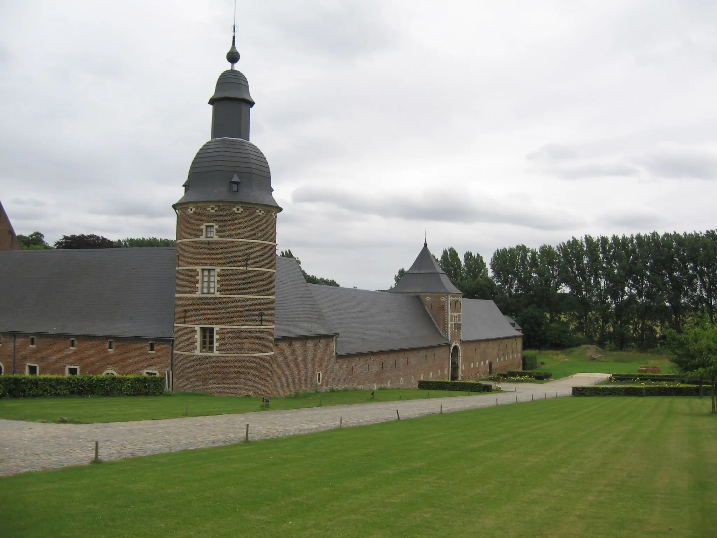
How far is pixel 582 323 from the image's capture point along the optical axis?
7931cm

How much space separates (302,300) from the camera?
111 feet

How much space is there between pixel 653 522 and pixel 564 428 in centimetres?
1096

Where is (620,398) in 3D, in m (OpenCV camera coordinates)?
(15.72, 7.75, 36.66)

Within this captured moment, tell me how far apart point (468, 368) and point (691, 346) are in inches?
1015

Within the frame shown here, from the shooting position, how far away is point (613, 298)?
249 ft

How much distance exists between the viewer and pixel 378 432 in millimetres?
17969

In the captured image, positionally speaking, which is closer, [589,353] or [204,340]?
[204,340]

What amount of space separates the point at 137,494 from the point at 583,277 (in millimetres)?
76080

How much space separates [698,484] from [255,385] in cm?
1874

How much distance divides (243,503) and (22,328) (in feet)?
80.9

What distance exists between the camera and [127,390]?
2589 centimetres

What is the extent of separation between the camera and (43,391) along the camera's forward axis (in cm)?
2452

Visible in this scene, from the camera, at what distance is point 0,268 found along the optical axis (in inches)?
1309

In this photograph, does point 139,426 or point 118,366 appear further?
point 118,366

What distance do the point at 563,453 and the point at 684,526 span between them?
593cm

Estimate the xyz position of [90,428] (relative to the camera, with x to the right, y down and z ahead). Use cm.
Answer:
(-752, 446, 1711)

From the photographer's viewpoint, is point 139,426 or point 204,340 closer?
point 139,426

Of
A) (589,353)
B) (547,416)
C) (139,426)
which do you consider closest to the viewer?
(139,426)

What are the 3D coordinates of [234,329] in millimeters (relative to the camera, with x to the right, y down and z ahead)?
(-5466, 2637, 26797)

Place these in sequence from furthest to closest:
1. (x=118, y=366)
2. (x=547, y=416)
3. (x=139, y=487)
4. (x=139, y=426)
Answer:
(x=118, y=366) → (x=547, y=416) → (x=139, y=426) → (x=139, y=487)

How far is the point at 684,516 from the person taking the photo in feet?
32.0

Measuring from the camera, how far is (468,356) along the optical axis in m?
54.8
